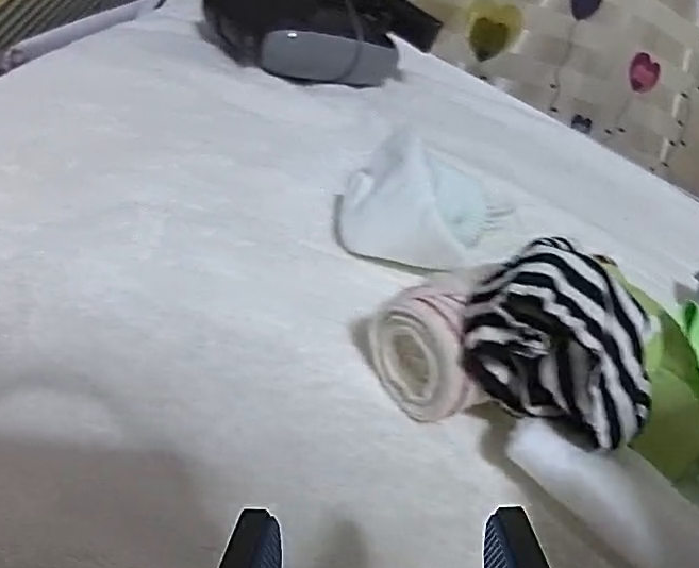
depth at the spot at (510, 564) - 0.10 m
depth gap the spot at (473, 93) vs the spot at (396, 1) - 0.08 m
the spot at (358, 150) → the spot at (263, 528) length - 0.30 m
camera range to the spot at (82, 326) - 0.21 m
